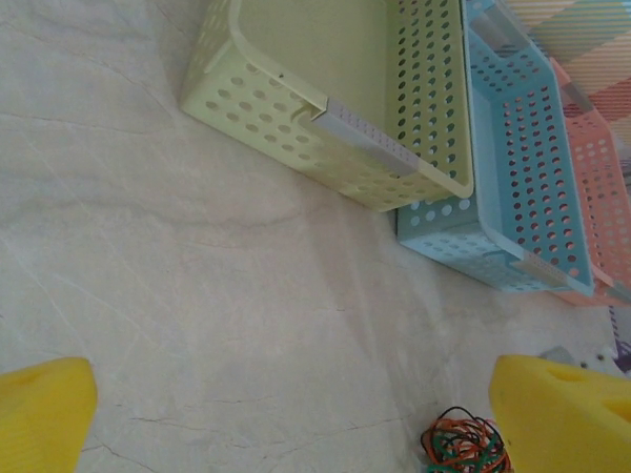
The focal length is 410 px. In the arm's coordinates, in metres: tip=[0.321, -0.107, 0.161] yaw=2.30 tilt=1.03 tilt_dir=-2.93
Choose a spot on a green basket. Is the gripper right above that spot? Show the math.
Green basket: at (272, 115)
Where the gripper would land: (102, 384)
Gap right in the picture ≈ 0.058 m
Gap up in the picture ≈ 0.148 m
Picture right, in the arm's axes = (cos(yaw), sin(yaw)) = (cos(2.30), sin(2.30)) = (-0.666, 0.746)
Picture up, in the arm's axes = (-sin(yaw), cos(yaw)) = (-0.746, -0.666)
Move = gap right × picture right + gap up × picture up = 0.058 × (-0.666, 0.746) + 0.148 × (-0.746, -0.666) = (-0.149, -0.055) m
Target = tip + move = (0.321, -0.107) + (-0.149, -0.055) = (0.172, -0.162) m
Length of the move = √((-0.149)² + (-0.055)²) = 0.159 m
Lined up (within 0.02 m)? 0.159 ≥ 0.02, so no
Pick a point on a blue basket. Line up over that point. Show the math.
Blue basket: at (462, 242)
Where the gripper would land: (102, 384)
Gap right in the picture ≈ 0.241 m
Gap up in the picture ≈ 0.106 m
Picture right, in the arm's axes = (cos(yaw), sin(yaw)) = (cos(2.30), sin(2.30)) = (-0.666, 0.746)
Picture up, in the arm's axes = (-sin(yaw), cos(yaw)) = (-0.746, -0.666)
Move = gap right × picture right + gap up × picture up = 0.241 × (-0.666, 0.746) + 0.106 × (-0.746, -0.666) = (-0.240, 0.109) m
Target = tip + move = (0.321, -0.107) + (-0.240, 0.109) = (0.081, 0.002) m
Length of the move = √((-0.240)² + 0.109²) = 0.264 m
Already lined up (within 0.02 m)? 0.264 ≥ 0.02, so no
